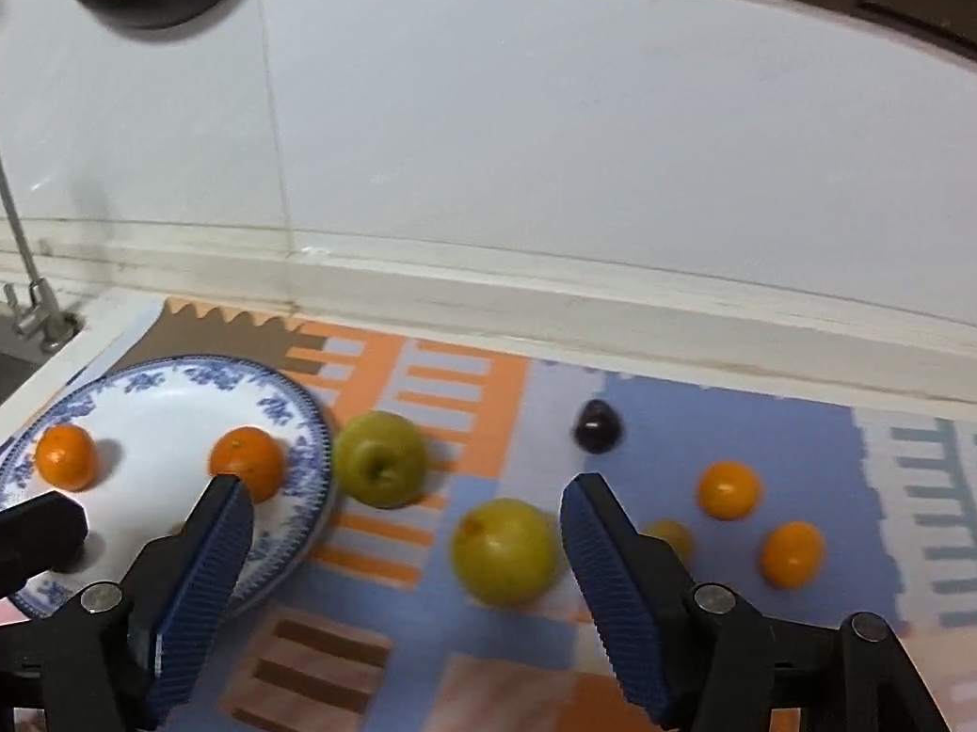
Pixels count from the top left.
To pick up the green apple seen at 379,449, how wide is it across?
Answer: around 4.6 centimeters
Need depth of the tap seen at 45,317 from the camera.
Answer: around 44.3 centimeters
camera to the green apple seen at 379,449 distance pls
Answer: around 27.4 centimeters
